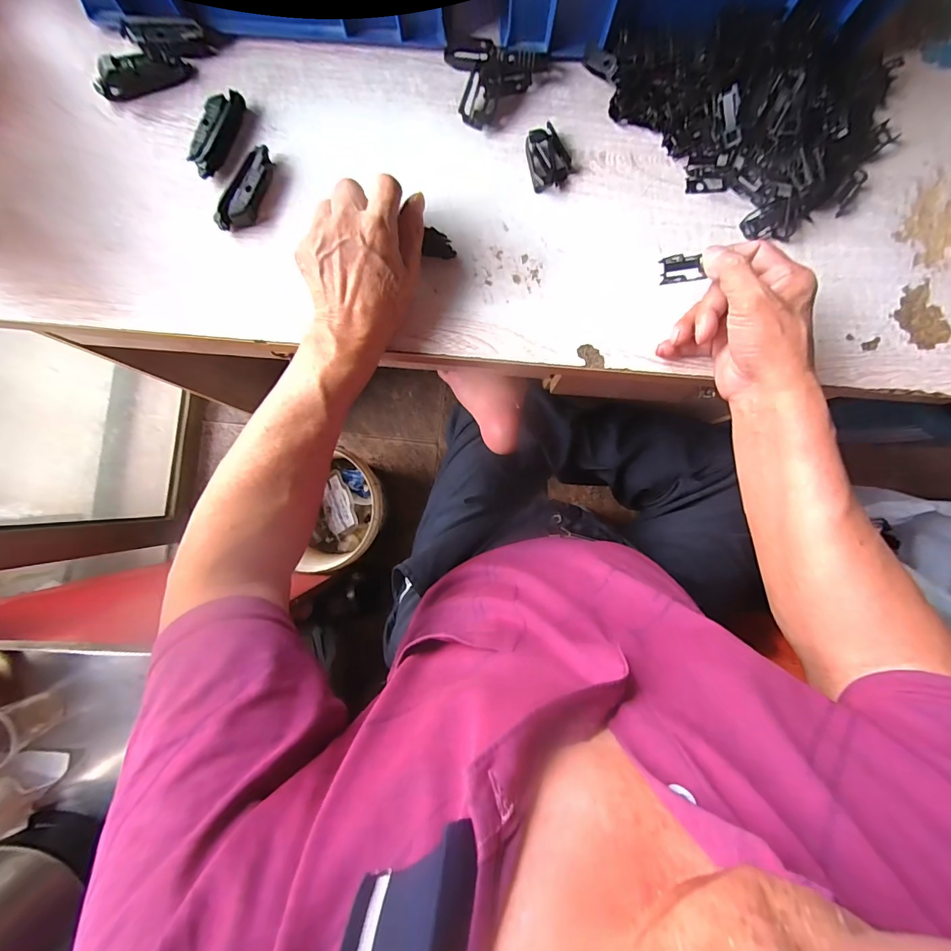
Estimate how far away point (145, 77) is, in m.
0.369
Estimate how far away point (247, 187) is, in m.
0.370
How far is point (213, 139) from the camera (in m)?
0.372
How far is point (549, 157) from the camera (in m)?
0.385
